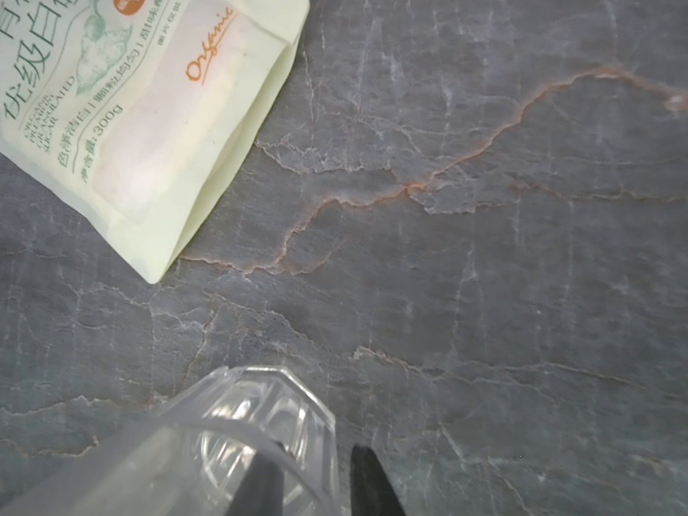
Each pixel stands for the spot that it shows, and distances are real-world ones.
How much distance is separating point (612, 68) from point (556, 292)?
0.275ft

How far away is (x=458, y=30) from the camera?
0.16 m

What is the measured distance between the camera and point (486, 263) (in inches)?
5.57

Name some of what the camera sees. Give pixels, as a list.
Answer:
- clear glass (256, 420)

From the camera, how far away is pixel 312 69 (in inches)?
6.44

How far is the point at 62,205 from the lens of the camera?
0.17 metres

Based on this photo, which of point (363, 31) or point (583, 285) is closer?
point (583, 285)

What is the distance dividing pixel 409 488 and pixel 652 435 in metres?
0.08

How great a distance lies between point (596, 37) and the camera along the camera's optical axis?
5.84 inches

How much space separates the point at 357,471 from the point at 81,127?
18.5 cm

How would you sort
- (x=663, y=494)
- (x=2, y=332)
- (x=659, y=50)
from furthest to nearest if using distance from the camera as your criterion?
1. (x=2, y=332)
2. (x=659, y=50)
3. (x=663, y=494)

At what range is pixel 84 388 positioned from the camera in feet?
0.51

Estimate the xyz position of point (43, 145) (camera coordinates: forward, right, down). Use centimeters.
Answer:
(16.6, -15.3, -5.4)

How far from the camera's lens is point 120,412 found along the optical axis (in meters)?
0.15

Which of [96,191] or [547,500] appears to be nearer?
[547,500]

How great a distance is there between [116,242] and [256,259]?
7.0 cm

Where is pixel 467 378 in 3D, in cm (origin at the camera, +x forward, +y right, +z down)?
(13.6, 4.6, 4.2)

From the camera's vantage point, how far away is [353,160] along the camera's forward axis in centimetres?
15.5
